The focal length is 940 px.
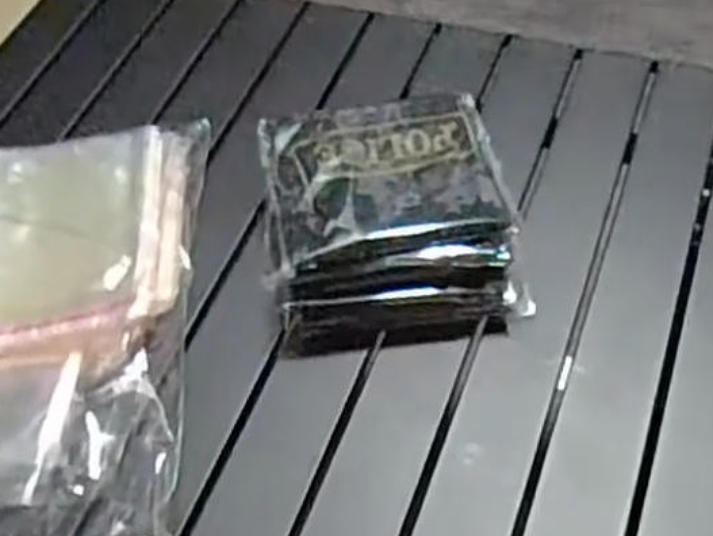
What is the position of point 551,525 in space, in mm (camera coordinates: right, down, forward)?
(105, 139, 499)

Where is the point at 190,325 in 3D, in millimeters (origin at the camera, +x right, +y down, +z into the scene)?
(-105, 37, 601)

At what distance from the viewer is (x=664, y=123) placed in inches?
26.89

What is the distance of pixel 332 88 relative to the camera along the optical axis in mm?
750

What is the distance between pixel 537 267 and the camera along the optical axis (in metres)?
0.612

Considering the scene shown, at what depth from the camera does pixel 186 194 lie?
26.38 inches

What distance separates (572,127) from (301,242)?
9.78 inches

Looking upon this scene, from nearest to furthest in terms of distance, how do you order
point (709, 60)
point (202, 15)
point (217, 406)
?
point (217, 406)
point (202, 15)
point (709, 60)

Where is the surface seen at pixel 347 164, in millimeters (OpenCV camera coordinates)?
(-6, -65, 599)

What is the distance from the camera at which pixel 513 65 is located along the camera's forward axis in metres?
0.743

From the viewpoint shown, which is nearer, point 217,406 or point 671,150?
point 217,406

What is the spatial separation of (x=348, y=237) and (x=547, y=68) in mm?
273

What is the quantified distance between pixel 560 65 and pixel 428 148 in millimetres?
193

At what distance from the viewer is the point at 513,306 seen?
580 millimetres

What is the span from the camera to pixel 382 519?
1.681ft

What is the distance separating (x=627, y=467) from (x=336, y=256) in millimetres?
205

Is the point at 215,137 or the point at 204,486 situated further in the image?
the point at 215,137

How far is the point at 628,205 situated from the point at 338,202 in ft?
0.675

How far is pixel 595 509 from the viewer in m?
0.502

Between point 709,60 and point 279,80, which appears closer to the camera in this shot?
point 279,80

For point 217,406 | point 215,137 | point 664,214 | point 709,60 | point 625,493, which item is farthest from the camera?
point 709,60

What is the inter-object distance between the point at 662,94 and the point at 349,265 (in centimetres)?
30.1

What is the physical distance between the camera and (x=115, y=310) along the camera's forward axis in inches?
23.25
